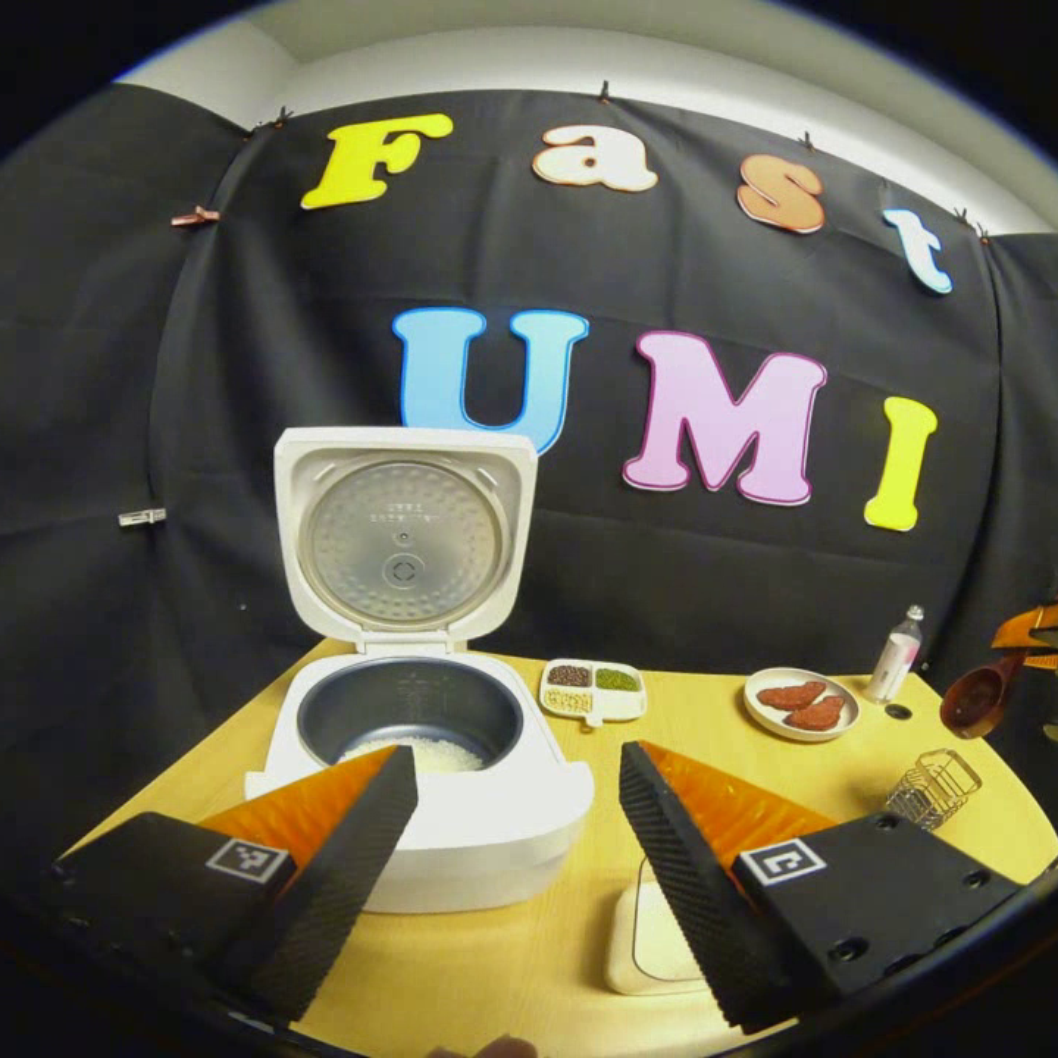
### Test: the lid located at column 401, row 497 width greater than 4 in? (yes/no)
Yes

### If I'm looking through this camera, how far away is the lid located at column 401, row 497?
16.7 in

